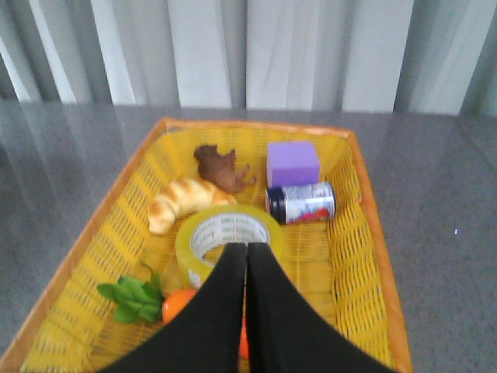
depth reading for the can - 17.4 in
the can - width - 1.6 in
sensor-to-yellow basket distance - 16.2 in
